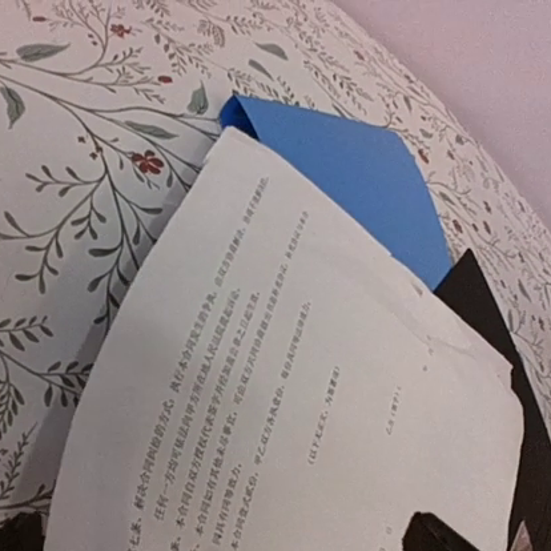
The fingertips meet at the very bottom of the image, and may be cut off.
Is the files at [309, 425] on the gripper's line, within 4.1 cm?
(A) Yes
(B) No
B
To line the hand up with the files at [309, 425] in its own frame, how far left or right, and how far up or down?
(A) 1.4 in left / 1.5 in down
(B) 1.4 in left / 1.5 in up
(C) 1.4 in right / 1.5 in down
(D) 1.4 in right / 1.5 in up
C
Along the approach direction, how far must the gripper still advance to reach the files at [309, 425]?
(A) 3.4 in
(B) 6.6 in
A
